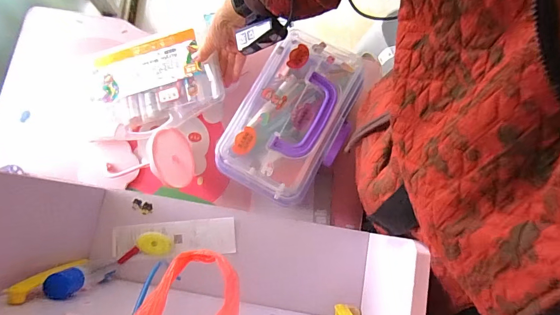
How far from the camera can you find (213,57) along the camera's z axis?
0.577 meters

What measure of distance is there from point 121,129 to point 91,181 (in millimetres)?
117

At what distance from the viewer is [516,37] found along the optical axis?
0.152 meters

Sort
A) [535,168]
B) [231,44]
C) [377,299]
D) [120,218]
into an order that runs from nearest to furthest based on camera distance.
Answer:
1. [535,168]
2. [377,299]
3. [120,218]
4. [231,44]

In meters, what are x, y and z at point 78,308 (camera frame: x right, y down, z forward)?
(-0.195, 0.146, 0.334)

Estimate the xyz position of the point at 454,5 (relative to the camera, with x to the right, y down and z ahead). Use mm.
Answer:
(88, -77, 174)

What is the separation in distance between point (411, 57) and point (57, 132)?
2.183 feet

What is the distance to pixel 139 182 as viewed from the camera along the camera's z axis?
0.619m

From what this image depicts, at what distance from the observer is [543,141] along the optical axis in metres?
0.153

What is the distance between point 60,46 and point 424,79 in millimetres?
719

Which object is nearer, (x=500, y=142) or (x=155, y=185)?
(x=500, y=142)

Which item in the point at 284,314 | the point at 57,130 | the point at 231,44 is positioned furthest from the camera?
the point at 57,130

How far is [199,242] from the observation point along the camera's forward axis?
0.478m

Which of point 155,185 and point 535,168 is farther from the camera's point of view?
point 155,185

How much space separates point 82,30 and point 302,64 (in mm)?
466

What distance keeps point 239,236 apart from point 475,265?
0.334 metres

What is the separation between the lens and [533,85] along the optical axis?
142 millimetres

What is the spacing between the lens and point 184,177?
0.578 metres

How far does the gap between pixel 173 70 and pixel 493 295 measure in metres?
0.556

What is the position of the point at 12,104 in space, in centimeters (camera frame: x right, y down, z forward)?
(-52.4, -10.3, 67.7)

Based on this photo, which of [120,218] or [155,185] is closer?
[120,218]

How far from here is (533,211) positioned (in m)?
0.161

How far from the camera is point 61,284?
35.5cm
